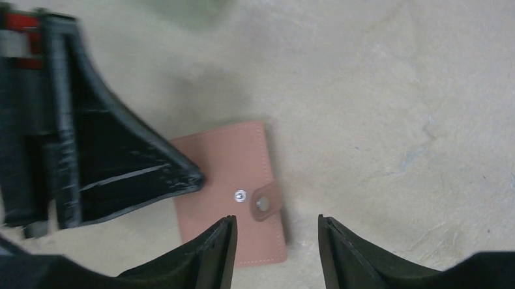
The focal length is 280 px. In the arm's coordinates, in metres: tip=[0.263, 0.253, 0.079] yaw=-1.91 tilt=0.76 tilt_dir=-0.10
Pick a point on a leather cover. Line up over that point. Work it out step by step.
Leather cover: pixel (225, 150)
Where the gripper would land: (299, 188)
Offset right in the picture ≈ -0.057 m
Offset up in the picture ≈ 0.029 m
Picture right, in the arm's axes = (cos(yaw), sin(yaw)) = (cos(-1.91), sin(-1.91)) = (-0.333, -0.943)
Picture up, in the arm's axes = (-sin(yaw), cos(yaw)) = (0.943, -0.333)
Move = offset right × picture right + offset up × picture up = -0.057 × (-0.333, -0.943) + 0.029 × (0.943, -0.333) = (0.046, 0.044) m
Target = tip + move = (0.263, 0.253) + (0.046, 0.044) = (0.309, 0.297) m
Length of the move = √(0.046² + 0.044²) = 0.064 m
Already lined up (within 0.02 m)? 0.064 ≥ 0.02, so no
